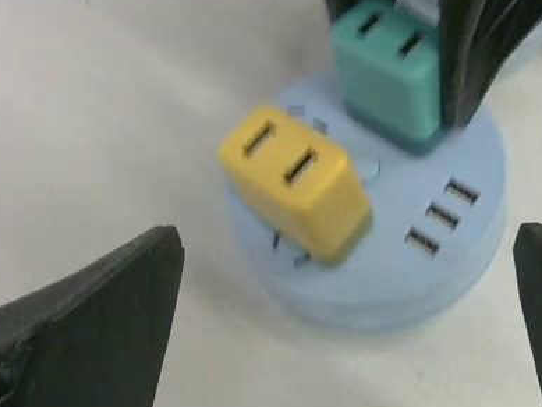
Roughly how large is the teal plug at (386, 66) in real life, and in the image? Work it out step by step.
True span: about 5.0 cm
Endpoints: (384, 2), (389, 140)
Span in the image = sqrt((389 - 384)^2 + (140 - 2)^2) = 138 px
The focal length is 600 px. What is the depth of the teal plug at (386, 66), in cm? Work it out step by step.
Depth = focal length * true span / span in the image = 600 * 5.0 / 138 = 21.7 cm
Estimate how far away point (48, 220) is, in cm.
24.6
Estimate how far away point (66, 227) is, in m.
0.245
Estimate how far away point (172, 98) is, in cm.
28.7
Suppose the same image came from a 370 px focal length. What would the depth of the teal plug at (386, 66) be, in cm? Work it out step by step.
Depth = focal length * true span / span in the image = 370 * 5.0 / 138 = 13.4 cm
